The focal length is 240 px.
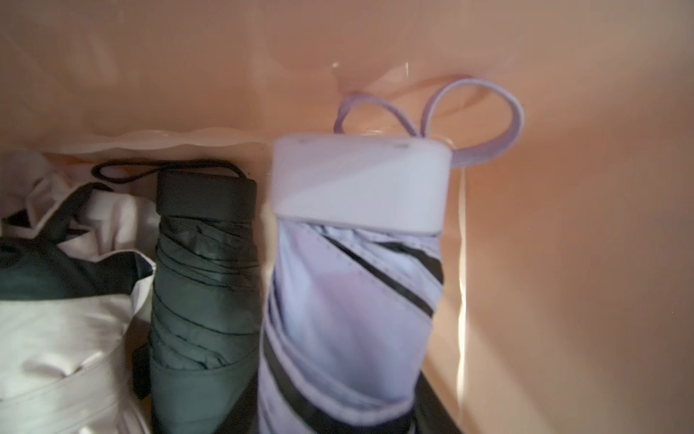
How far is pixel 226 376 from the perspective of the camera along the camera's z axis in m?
0.122

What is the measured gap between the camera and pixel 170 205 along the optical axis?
0.119 metres

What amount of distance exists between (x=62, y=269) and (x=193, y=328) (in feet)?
0.177

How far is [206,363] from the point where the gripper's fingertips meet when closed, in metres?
0.073

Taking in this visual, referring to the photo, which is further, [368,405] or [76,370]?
[76,370]

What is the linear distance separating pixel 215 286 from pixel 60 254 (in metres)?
0.056

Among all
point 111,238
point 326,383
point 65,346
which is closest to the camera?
point 326,383

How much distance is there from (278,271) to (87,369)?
0.094 meters

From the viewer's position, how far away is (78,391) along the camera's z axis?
0.290 ft

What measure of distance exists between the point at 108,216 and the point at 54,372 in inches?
2.32

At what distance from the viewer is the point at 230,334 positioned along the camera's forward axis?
0.123 m

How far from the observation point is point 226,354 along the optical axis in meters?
0.122

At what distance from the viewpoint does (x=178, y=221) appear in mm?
120

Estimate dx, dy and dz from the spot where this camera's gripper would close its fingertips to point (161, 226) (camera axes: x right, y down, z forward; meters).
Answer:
(-0.088, -0.046, 0.025)

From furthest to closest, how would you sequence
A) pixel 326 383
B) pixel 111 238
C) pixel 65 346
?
pixel 111 238
pixel 65 346
pixel 326 383

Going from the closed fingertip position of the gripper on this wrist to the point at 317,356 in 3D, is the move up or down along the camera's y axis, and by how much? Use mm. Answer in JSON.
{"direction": "up", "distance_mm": 19}

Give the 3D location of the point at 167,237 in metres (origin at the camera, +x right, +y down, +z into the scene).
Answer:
(-0.084, 0.009, 0.119)

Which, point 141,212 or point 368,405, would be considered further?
point 141,212

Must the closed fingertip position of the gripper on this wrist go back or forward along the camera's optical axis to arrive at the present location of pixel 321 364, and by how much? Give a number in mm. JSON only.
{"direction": "back", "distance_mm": 38}

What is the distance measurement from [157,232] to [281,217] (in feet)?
0.361

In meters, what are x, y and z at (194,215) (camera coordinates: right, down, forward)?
(-0.072, 0.000, 0.121)

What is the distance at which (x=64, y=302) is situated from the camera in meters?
0.089

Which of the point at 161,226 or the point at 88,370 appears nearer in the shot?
the point at 88,370

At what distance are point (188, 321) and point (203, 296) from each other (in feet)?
0.045

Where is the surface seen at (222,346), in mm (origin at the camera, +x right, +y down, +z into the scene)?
(-58, 61, 122)

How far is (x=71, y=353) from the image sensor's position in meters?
0.088

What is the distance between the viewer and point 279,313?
2.41 inches
